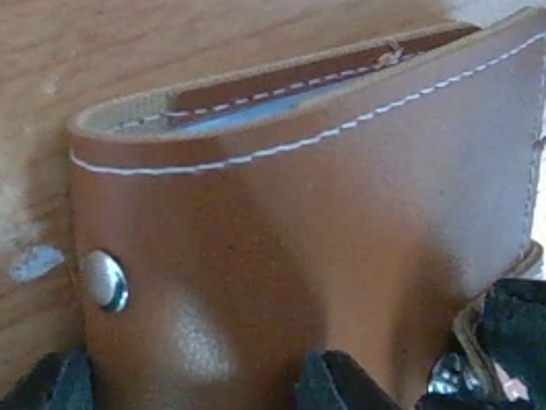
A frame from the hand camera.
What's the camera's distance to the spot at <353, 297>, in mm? 100 mm
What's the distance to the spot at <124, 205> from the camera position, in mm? 78 mm
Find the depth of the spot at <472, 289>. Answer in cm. 12.3 cm
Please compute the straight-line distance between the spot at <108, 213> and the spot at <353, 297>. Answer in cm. 3.4 cm
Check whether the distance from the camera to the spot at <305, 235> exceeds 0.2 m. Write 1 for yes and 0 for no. 0
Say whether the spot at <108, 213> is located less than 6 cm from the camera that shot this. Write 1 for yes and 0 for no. 0
